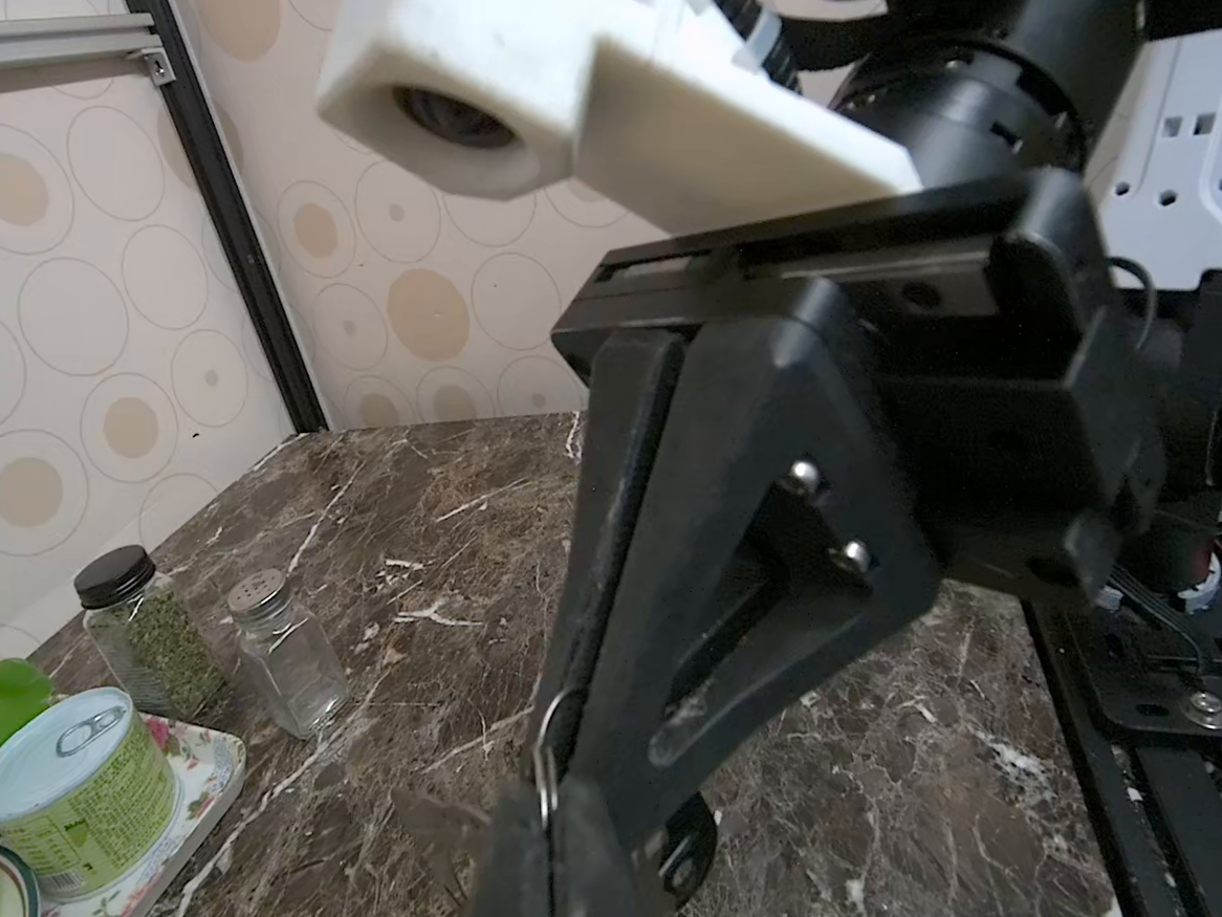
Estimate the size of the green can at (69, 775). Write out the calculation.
Physical size ≈ 9.3 cm
Opposite edges: (29, 722), (137, 864)
Size in the image = √((137 - 29)² + (864 - 722)²) = 178 px
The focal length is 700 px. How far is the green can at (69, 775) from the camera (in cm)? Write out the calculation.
Depth = focal length · physical size / size in the image = 700 · 9.3 / 178 = 36.6 cm
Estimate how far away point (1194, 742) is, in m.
0.287
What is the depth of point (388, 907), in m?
0.316
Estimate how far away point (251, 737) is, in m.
0.428
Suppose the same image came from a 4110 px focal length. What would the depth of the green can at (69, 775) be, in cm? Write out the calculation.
Depth = focal length · physical size / size in the image = 4110 · 9.3 / 178 = 214.7 cm
